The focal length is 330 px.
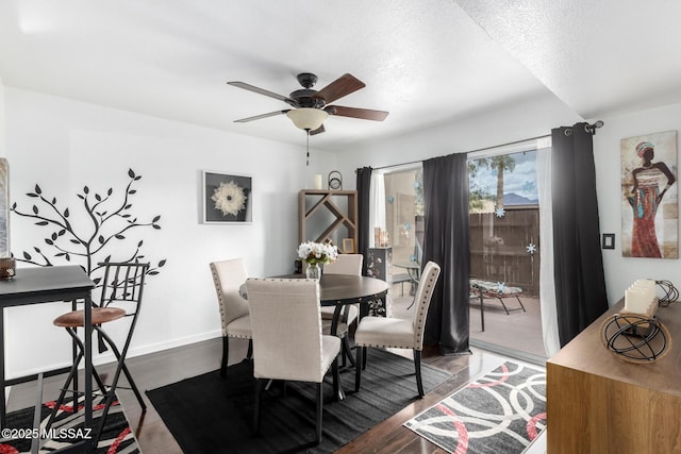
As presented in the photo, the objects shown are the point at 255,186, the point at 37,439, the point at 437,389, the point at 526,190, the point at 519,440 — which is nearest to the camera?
the point at 37,439

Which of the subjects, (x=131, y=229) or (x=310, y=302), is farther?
(x=131, y=229)

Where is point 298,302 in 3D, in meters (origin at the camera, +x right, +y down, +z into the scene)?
(-0.25, 0.44, 1.95)

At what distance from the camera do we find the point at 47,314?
2992mm

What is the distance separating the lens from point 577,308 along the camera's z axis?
2.77 meters

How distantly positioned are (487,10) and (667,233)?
225cm

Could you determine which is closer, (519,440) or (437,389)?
(519,440)

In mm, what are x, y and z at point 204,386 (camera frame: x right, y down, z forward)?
(-1114, 1310, 2734)

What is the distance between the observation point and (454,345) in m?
3.47

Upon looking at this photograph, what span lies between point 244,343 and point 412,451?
2309 millimetres

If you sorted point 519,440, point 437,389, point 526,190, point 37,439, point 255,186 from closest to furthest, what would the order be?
point 37,439 < point 519,440 < point 437,389 < point 526,190 < point 255,186

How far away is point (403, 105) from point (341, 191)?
1678mm

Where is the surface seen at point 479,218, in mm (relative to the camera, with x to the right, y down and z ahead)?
(1494, -92, 3584)

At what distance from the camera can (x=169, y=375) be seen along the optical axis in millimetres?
2955

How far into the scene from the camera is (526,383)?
2715 mm

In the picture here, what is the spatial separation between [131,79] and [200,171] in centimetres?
138

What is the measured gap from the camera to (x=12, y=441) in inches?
80.4

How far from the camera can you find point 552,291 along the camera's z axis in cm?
299

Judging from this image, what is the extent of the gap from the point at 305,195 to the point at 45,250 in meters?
2.86

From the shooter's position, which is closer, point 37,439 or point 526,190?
point 37,439

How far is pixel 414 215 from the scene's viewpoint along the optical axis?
4.21 metres

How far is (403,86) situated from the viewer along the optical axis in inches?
106

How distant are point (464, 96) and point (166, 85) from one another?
2513mm
